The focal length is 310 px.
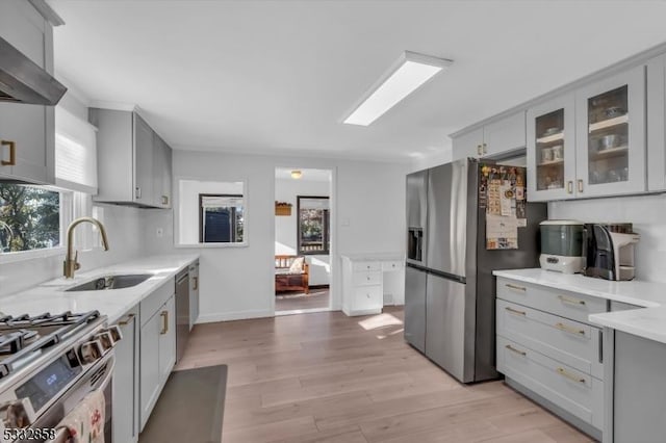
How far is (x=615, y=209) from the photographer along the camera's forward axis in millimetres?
2273

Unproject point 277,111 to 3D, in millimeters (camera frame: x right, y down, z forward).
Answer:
(-504, -993, 2781)

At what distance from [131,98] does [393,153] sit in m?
3.22

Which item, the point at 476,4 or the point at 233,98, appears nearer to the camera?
the point at 476,4

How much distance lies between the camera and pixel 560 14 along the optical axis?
1471 millimetres

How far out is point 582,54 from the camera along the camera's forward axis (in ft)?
5.99

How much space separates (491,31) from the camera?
160 centimetres

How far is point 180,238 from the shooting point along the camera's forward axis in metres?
4.18

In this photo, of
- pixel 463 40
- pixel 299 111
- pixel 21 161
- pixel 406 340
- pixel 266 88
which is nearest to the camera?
pixel 21 161

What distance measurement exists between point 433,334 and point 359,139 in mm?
2306

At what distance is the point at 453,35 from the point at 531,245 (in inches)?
73.2

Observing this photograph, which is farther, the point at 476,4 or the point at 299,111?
the point at 299,111

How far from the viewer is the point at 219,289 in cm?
410

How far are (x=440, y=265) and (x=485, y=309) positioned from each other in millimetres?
489

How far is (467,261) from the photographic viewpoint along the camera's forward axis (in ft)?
8.04

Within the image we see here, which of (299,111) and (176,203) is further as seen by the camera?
(176,203)

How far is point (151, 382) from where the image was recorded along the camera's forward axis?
2.00 m

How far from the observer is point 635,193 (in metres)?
1.95

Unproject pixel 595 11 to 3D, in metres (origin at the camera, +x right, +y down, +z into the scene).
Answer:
(1.24, -0.99, 1.45)

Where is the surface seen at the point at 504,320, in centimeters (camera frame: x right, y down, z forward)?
(136, 79, 244)

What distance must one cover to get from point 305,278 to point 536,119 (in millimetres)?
4431

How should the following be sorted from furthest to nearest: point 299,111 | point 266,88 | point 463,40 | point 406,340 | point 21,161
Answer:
point 406,340 > point 299,111 > point 266,88 > point 463,40 > point 21,161

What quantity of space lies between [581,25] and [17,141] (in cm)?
270
